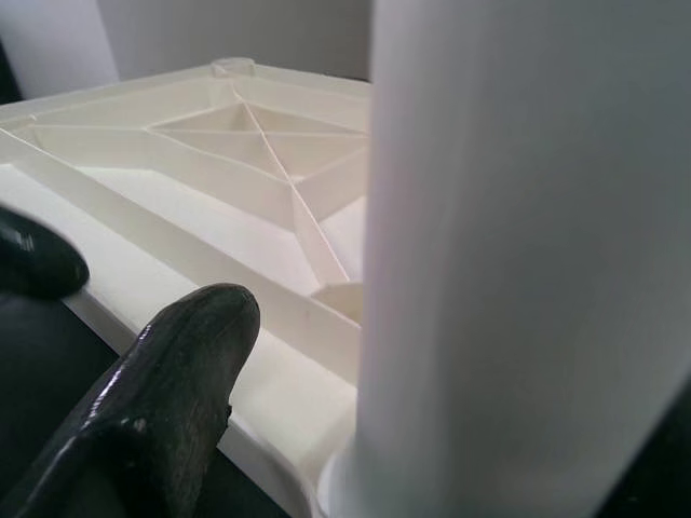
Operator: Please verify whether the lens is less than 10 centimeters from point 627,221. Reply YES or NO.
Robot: YES.
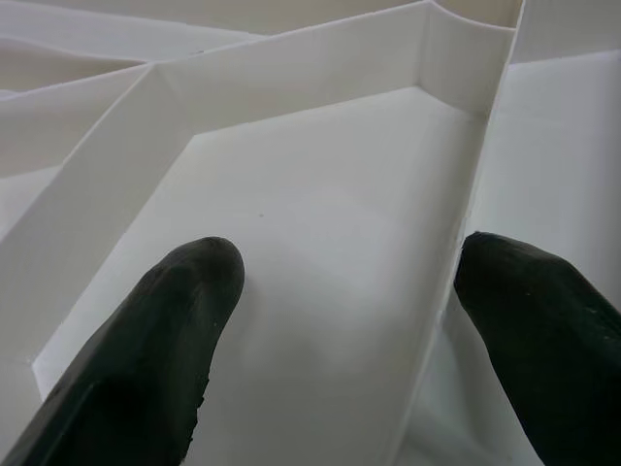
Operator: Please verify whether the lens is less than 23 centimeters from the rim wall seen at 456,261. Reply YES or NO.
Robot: YES.
